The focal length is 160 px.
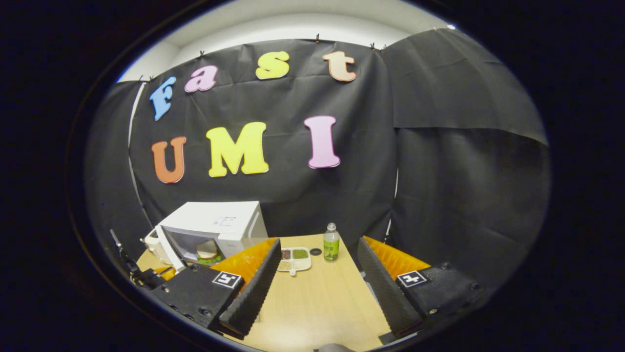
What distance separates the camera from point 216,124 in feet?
2.252

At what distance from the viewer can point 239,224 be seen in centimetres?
44.9

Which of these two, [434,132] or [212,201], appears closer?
[434,132]

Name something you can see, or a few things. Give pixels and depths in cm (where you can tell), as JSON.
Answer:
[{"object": "table", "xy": [312, 302]}, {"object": "bottle", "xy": [331, 242], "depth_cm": 49.8}]

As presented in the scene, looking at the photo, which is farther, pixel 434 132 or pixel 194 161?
pixel 194 161

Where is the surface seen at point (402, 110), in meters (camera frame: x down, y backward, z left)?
(-0.465, -0.732, -0.515)

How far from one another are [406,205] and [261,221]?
0.779m

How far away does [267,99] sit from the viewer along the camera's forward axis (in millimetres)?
717

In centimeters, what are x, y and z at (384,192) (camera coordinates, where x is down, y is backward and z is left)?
(8.8, -88.3, -42.2)

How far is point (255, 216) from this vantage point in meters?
0.565

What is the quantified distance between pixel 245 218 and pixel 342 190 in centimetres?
53.1

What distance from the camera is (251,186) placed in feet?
2.589

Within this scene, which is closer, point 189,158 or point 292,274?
point 292,274

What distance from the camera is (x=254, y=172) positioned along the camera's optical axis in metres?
0.783

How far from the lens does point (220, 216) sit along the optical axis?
19.55 inches

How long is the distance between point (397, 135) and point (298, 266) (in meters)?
0.942

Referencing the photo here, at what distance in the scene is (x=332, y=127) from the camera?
30.78 inches

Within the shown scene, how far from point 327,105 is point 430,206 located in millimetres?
803
